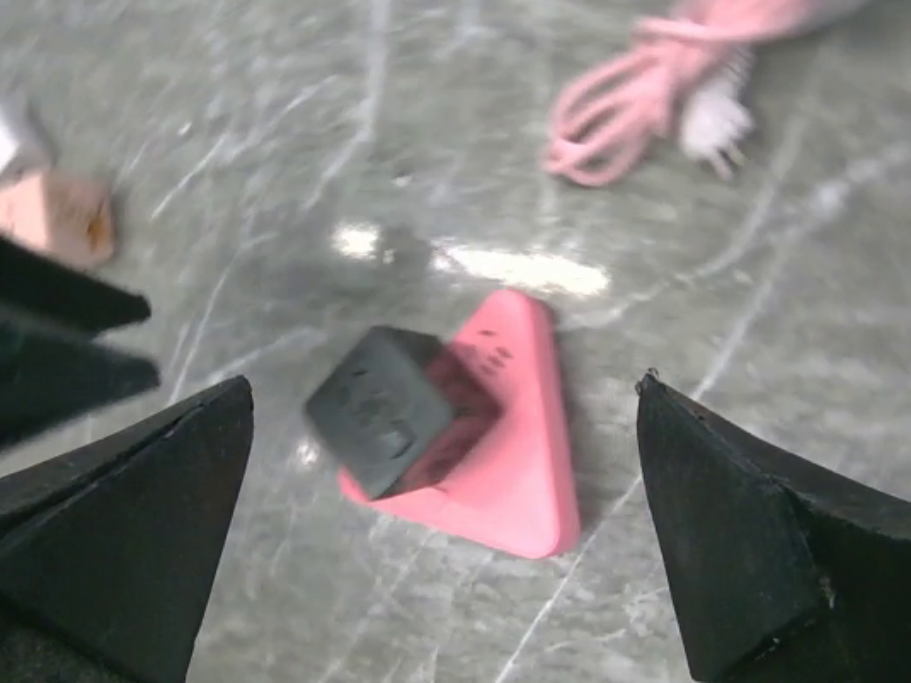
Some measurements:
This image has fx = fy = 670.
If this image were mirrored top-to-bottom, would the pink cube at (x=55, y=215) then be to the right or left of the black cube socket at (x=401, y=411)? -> left
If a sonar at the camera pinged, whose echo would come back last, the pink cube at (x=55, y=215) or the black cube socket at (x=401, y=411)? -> the pink cube
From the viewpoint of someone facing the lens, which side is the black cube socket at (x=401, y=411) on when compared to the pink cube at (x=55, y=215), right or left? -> left
